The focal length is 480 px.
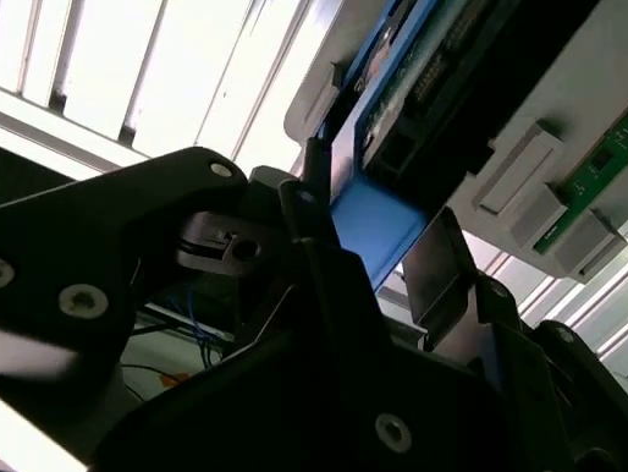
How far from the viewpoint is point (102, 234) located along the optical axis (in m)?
0.08

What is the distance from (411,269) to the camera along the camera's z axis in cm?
14.8

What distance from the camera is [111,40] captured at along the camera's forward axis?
0.25m

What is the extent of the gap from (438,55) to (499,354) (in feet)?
0.21

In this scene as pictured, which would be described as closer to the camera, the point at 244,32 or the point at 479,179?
the point at 244,32

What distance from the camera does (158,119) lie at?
275 mm

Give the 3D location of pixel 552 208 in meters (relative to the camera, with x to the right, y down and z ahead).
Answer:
(0.131, -0.015, 0.258)

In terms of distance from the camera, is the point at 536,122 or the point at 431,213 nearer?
the point at 431,213

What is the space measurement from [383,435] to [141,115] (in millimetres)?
256

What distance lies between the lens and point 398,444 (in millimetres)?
62

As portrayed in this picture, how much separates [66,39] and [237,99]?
9.2 centimetres

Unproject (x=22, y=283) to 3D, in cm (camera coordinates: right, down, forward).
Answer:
(-3.8, 0.6, 6.5)

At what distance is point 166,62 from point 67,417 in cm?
23.0

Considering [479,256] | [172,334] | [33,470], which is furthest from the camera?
[172,334]

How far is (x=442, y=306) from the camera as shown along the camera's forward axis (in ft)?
0.41

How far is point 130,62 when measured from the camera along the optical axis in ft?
0.85

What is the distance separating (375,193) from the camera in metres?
0.12

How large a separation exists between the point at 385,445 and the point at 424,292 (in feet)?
0.25

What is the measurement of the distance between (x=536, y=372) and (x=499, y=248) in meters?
0.22

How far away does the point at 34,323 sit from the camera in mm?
62

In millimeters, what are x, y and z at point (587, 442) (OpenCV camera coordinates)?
(56, 42, 96)

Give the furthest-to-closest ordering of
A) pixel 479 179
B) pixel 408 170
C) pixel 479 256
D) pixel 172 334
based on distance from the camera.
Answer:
pixel 172 334 → pixel 479 256 → pixel 479 179 → pixel 408 170
